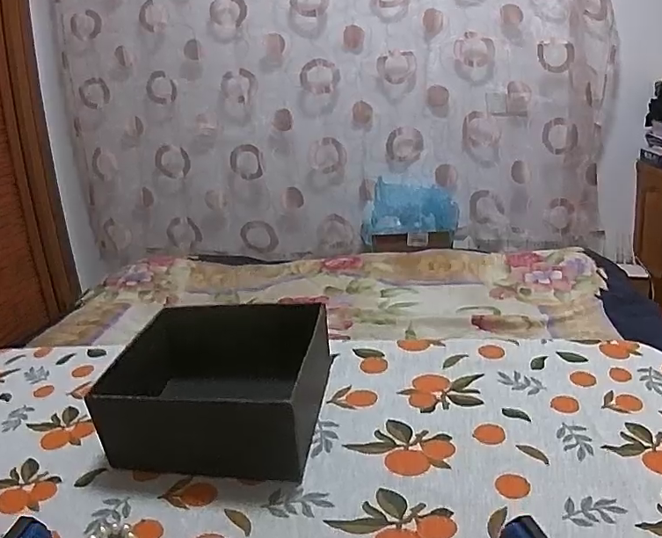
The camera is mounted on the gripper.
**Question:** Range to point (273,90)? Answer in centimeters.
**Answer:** ~210.2 cm

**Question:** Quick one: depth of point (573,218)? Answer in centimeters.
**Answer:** ~207.5 cm

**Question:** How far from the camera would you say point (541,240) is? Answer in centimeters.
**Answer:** ~212.0 cm

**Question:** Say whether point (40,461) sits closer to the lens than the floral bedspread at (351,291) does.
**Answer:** yes

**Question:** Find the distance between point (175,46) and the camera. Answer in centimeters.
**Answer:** ~206.4 cm

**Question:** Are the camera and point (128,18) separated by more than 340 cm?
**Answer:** no

